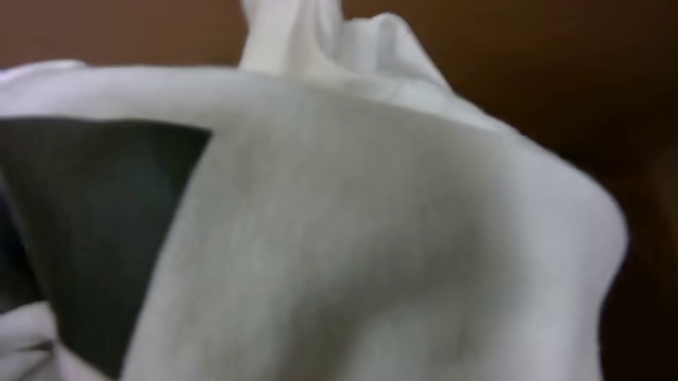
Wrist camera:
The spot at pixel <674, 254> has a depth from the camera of 361 mm.
